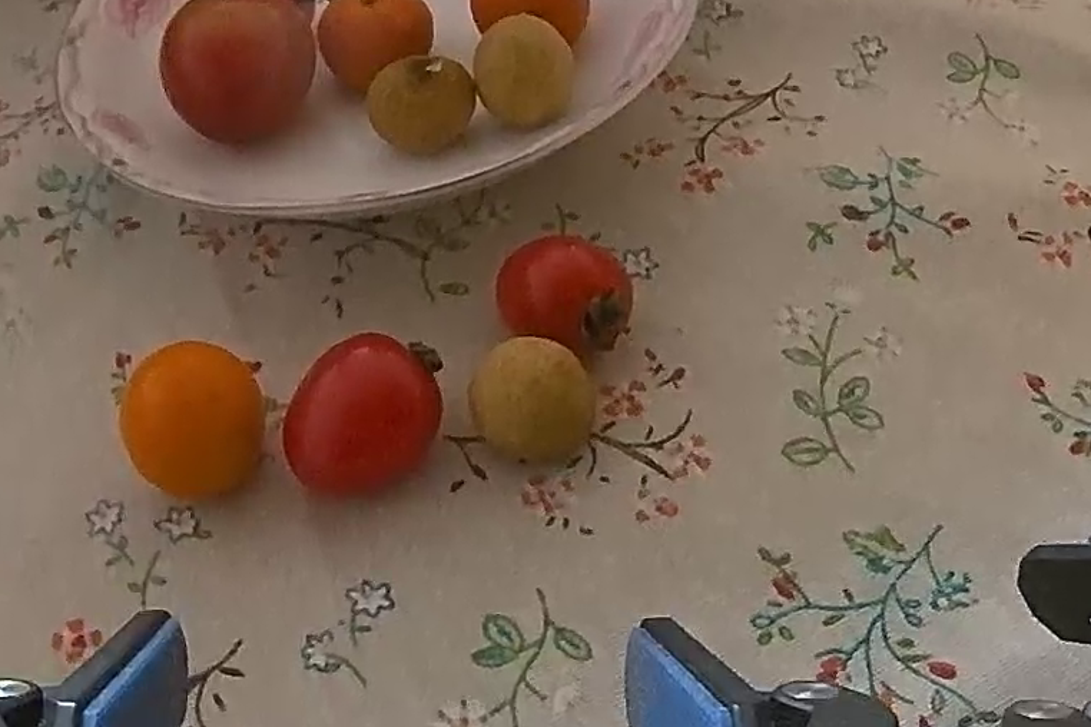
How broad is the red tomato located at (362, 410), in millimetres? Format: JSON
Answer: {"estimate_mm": 32}
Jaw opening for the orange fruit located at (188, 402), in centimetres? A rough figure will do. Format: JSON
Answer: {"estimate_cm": 3}
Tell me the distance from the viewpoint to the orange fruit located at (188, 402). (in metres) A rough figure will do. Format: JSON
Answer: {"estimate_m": 0.22}
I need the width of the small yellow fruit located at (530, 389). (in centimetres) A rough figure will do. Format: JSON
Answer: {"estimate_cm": 3}
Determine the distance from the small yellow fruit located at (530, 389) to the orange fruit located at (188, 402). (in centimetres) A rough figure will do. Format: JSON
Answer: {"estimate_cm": 7}
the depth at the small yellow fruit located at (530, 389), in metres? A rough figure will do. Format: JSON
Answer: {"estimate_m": 0.22}
